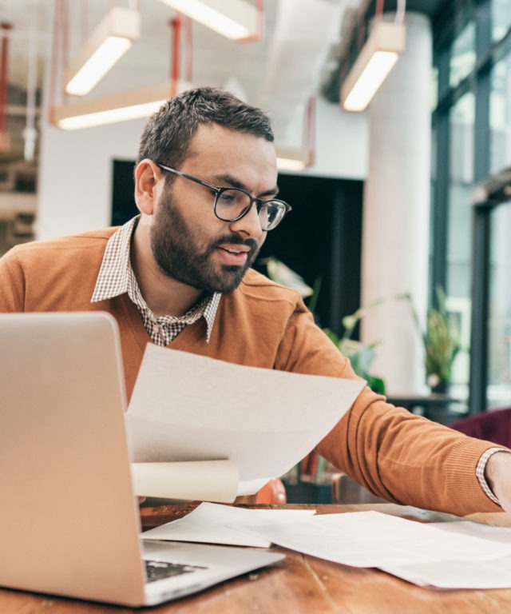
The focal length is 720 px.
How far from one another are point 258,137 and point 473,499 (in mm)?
715

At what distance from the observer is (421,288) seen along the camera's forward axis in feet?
19.9

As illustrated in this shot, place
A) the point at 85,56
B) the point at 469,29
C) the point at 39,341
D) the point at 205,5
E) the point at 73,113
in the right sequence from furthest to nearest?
the point at 469,29 > the point at 73,113 > the point at 85,56 > the point at 205,5 > the point at 39,341

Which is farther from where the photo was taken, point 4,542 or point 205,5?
point 205,5

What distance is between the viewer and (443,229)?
21.1 ft

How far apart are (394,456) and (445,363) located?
14.4 ft

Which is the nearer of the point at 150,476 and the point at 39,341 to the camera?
the point at 39,341

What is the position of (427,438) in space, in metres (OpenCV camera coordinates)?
(0.27, 0.20, 1.12)

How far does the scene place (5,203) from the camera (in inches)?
271

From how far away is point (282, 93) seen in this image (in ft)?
18.6

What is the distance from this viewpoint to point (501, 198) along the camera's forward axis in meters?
4.36

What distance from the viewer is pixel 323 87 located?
23.5ft

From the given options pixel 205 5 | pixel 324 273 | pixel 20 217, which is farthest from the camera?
pixel 324 273

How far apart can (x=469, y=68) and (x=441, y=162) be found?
113 centimetres

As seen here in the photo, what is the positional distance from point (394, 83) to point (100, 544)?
5.97 metres

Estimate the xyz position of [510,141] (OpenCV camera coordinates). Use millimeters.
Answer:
(1715, -1108, 4809)

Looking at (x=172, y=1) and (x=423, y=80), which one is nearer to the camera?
(x=172, y=1)

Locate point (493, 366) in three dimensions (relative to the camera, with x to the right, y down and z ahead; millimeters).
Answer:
(1577, 395, 4750)

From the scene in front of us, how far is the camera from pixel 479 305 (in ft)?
15.5

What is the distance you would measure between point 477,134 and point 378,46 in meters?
2.62

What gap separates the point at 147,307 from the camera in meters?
1.35

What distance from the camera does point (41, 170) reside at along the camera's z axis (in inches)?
257

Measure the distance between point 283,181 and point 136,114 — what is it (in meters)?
3.58
